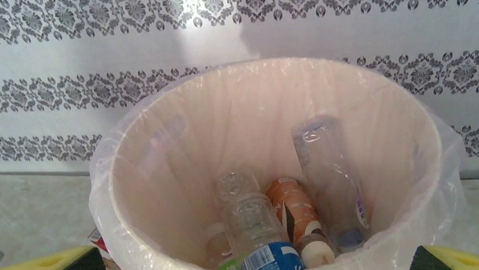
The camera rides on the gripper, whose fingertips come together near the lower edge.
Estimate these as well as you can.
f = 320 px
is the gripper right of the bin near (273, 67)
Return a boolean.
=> false
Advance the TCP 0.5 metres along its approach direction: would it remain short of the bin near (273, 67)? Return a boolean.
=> false
